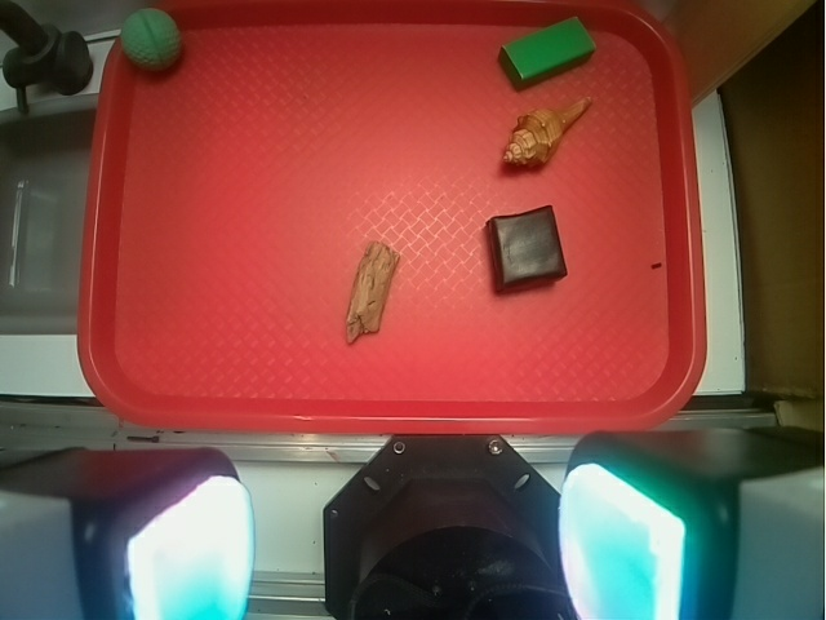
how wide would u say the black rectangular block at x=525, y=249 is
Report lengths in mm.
Roughly 42 mm
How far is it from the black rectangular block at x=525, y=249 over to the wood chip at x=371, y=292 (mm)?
Roughly 95 mm
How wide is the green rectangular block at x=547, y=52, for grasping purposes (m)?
Roughly 0.031 m
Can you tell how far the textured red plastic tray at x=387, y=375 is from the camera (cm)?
Roughly 26.8 cm
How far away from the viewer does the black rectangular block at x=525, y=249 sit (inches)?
Roughly 9.9 in
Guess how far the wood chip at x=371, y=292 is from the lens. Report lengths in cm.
Roughly 25.8 cm
